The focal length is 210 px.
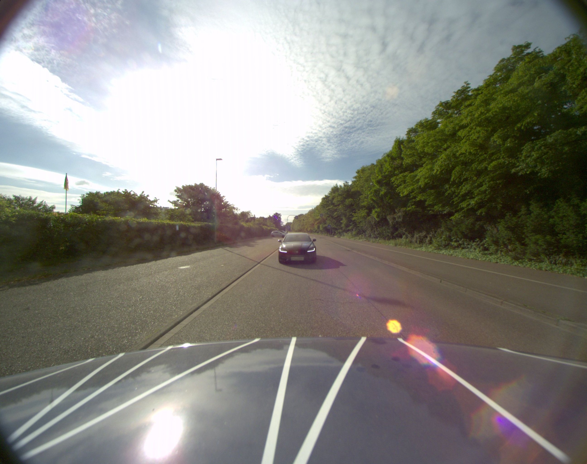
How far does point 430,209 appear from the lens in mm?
18648

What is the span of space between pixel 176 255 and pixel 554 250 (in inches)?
685

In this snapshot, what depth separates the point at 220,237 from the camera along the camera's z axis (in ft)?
74.8

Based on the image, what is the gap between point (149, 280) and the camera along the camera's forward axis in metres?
6.72

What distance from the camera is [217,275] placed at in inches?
301

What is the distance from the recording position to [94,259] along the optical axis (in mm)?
9062

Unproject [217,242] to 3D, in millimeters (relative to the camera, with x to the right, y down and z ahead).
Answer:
(-8059, 812, 21416)

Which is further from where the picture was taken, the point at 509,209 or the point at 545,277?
the point at 509,209

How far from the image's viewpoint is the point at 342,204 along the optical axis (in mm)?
42370

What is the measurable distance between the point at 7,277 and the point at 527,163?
1680cm

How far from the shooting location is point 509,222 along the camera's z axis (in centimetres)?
924

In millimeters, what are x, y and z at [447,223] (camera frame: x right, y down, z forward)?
(10330, -695, 13900)

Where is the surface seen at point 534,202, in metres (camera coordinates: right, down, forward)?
(10.23, -1.34, 8.80)

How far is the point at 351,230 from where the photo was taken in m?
42.9

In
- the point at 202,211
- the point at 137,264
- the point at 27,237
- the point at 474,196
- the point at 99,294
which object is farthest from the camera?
the point at 202,211

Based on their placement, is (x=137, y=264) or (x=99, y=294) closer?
(x=99, y=294)

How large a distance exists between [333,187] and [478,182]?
139ft

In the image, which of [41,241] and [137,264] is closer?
[41,241]

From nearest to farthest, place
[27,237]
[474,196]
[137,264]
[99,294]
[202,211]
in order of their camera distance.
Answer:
[99,294]
[27,237]
[137,264]
[474,196]
[202,211]

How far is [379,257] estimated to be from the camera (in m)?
12.6

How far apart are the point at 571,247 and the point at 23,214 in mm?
19698

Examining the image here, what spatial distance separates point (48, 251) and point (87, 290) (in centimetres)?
400

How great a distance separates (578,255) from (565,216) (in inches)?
56.9
